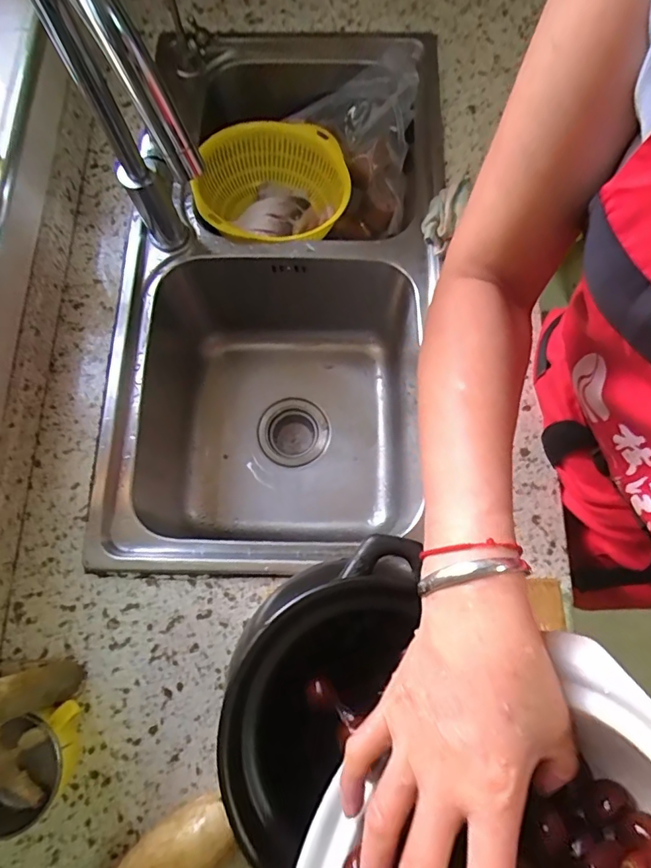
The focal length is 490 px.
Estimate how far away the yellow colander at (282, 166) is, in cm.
69.8
